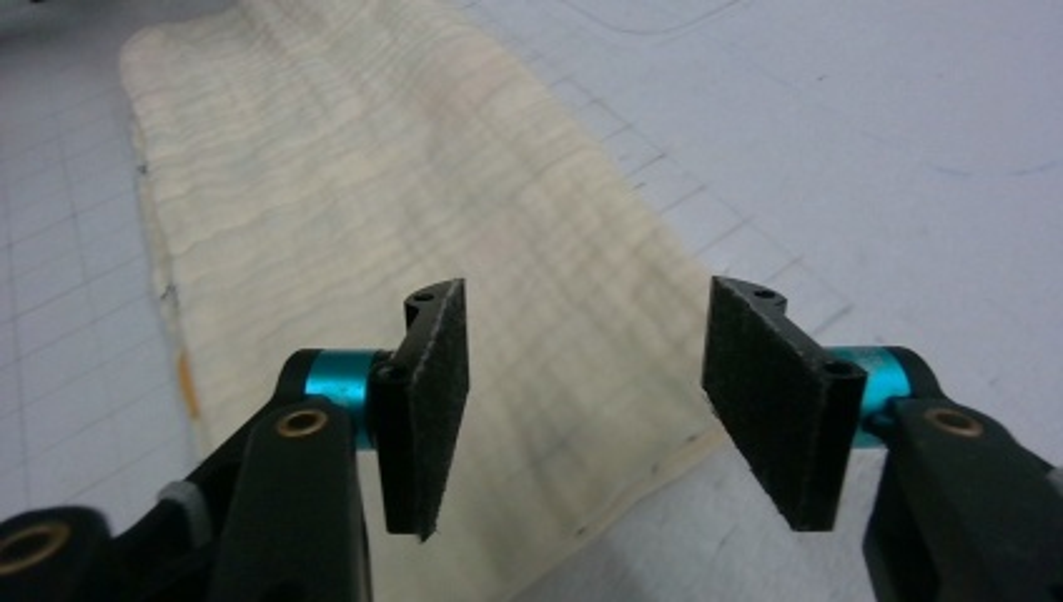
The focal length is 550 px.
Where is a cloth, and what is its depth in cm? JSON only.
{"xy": [369, 164], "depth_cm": 20.6}
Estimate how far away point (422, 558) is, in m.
0.128
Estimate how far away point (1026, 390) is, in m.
0.133
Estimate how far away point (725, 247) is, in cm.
16.6
